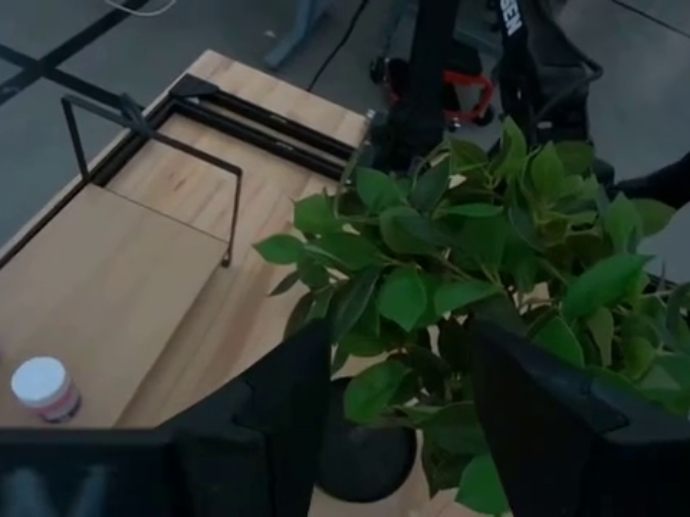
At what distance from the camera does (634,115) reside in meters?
2.769

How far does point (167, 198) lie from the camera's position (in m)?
0.675

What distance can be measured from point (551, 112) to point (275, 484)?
1.491ft

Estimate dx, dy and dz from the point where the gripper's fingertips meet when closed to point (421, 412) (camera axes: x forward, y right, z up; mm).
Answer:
(84, 18, -44)

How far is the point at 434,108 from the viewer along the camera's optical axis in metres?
0.718

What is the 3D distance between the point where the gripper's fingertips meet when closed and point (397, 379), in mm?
145

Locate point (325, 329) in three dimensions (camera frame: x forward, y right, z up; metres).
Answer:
(0.097, -0.004, -0.015)

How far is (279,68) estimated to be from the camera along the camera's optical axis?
2.278 m

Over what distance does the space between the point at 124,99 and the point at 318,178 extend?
12.48 inches

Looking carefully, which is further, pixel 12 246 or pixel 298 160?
pixel 298 160

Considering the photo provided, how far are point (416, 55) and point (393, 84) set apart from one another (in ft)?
5.926

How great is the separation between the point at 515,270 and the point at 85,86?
2.132m

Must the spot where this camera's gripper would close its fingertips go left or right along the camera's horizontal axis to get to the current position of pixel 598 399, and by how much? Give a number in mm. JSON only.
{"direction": "right", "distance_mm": 23}

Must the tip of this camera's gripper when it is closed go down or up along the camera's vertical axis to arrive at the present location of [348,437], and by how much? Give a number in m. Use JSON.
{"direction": "down", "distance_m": 0.160}

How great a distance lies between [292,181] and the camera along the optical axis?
2.491 ft

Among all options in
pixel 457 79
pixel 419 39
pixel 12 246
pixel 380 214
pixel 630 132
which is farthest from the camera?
pixel 630 132

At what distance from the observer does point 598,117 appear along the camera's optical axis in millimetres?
2639

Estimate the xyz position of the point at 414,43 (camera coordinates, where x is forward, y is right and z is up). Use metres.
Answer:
(0.624, 0.094, 0.290)

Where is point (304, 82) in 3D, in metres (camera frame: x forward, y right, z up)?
(2.266, -0.197, 0.853)

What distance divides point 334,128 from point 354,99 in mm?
1540

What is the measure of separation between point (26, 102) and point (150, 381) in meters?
1.747

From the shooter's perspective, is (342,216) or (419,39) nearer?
(342,216)

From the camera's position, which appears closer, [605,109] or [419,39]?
[419,39]

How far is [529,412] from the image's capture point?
0.075 meters

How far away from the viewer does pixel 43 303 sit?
505 mm

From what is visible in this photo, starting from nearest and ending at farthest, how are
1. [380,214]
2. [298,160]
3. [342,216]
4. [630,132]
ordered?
[380,214], [342,216], [298,160], [630,132]

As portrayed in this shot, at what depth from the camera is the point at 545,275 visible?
235 millimetres
